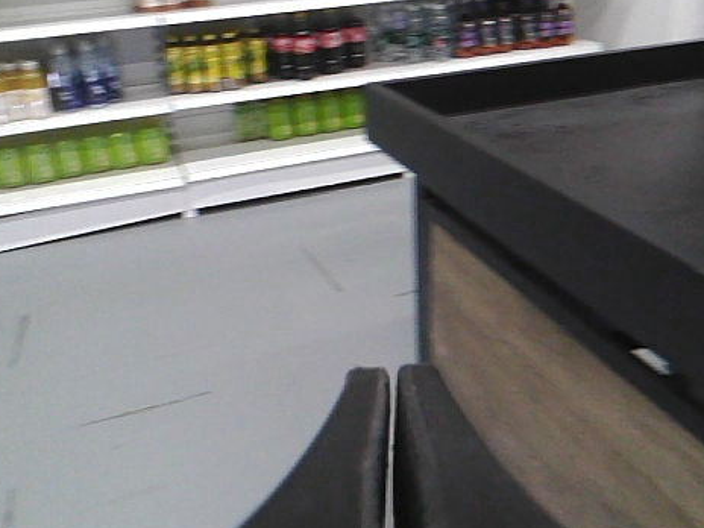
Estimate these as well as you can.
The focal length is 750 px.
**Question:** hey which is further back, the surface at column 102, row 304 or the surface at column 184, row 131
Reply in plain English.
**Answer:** Given the surface at column 102, row 304 and the surface at column 184, row 131, the farther one from the lens is the surface at column 184, row 131.

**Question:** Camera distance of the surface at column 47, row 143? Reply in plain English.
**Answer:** Seen from the camera, the surface at column 47, row 143 lies at a depth of 2.73 m.

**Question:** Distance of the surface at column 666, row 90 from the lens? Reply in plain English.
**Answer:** From the lens, the surface at column 666, row 90 is about 1.34 m away.

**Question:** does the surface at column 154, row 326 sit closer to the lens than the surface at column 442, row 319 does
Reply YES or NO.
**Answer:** NO

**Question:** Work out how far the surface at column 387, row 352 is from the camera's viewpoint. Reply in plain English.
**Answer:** From the viewpoint of this photo, the surface at column 387, row 352 is 1.86 m away.

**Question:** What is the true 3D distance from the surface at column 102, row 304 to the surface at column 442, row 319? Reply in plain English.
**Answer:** The segment joining the surface at column 102, row 304 and the surface at column 442, row 319 has a length of 1.28 m.

